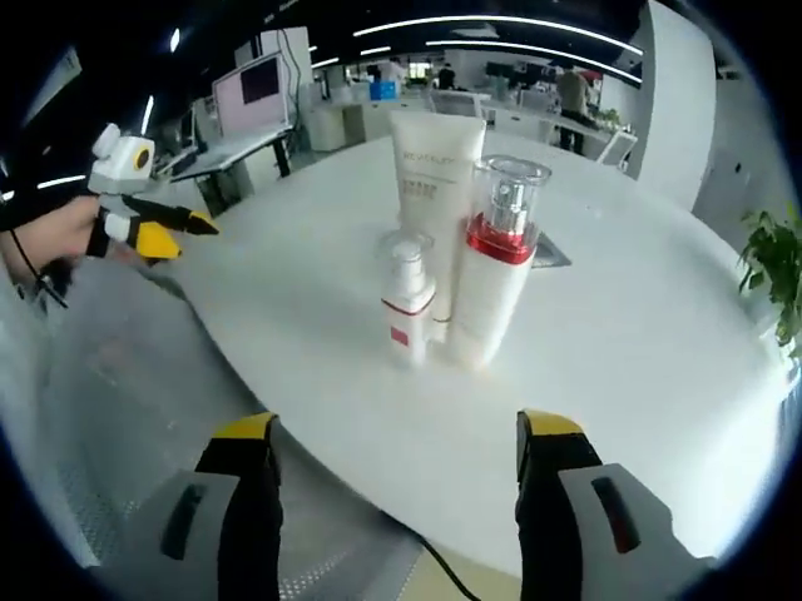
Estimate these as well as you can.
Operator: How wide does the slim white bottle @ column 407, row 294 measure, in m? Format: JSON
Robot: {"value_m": 0.03}
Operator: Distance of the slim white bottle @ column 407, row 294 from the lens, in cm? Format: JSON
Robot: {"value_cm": 16}
